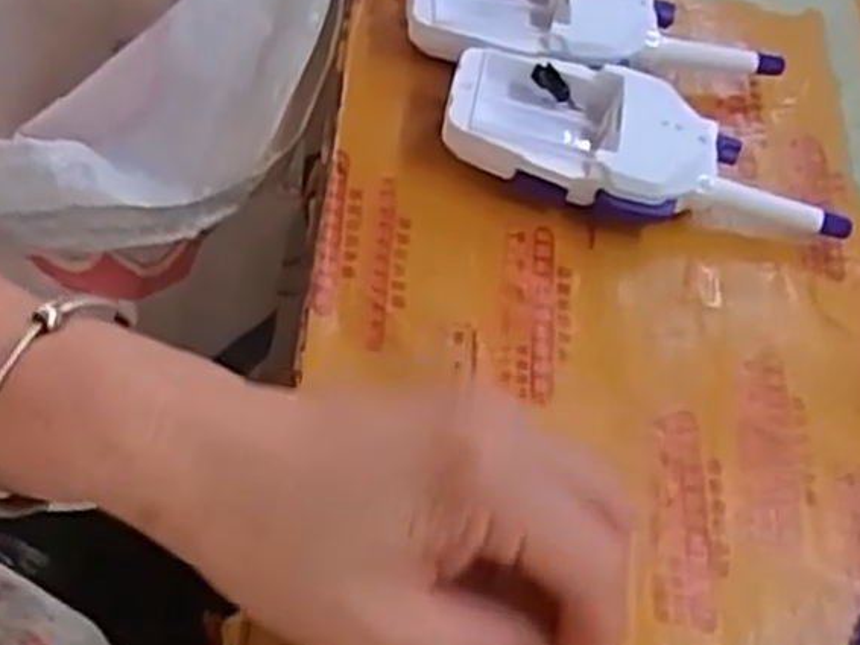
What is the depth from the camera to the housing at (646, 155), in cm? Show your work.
Edges: (440, 139), (849, 219)
True size parallel to the image plane ≈ 17.1 cm
Apparent size = √((849 - 440)² + (219 - 139)²) = 417 px
Focal length ≈ 1080 px
Distance = focal length × true size / apparent size = 1080 × 17.1 / 417 = 44.3 cm
